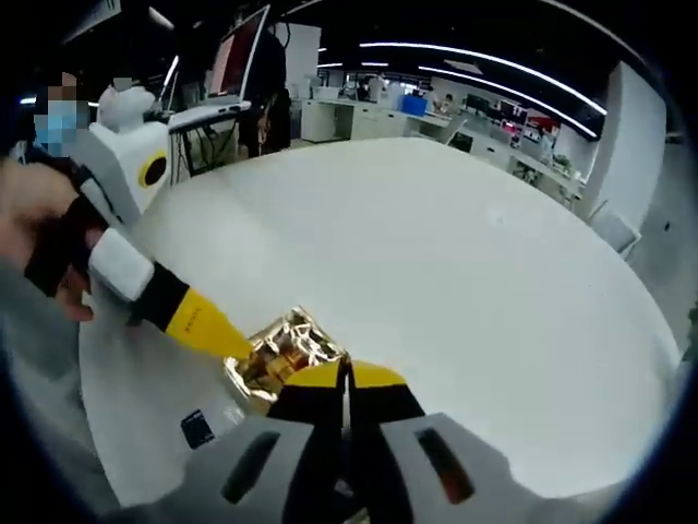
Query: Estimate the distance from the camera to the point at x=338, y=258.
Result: about 0.224 m
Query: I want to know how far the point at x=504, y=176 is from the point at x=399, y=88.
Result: about 2.337 m
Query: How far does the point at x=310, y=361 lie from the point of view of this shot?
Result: about 0.125 m
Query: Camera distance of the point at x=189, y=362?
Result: about 0.123 m
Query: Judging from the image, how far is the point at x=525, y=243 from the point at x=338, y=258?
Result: about 0.306 m
